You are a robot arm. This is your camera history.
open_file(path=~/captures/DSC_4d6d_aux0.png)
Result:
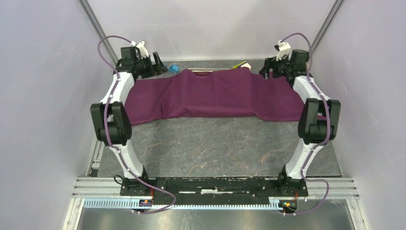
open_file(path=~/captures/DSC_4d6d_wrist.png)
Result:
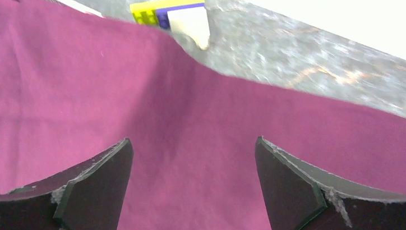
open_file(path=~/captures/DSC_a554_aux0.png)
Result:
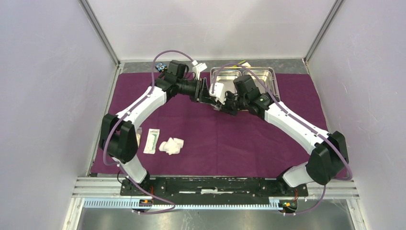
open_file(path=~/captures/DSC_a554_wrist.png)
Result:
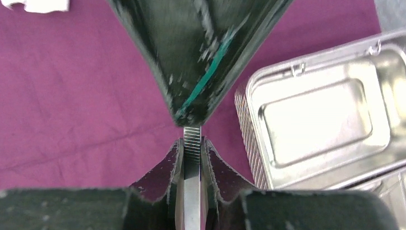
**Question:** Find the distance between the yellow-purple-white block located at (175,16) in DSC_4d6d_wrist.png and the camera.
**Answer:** The yellow-purple-white block located at (175,16) in DSC_4d6d_wrist.png sits about 31.0 cm away.

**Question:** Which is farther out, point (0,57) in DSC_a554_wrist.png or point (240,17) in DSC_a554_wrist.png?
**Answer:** Point (0,57) in DSC_a554_wrist.png is farther.

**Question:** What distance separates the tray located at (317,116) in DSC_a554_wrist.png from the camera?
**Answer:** Maybe 35.3 cm.

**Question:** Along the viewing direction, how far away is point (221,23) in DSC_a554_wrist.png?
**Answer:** Estimated at 7.0 cm.

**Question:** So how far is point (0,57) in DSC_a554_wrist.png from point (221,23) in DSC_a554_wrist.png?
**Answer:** roughly 31.5 cm

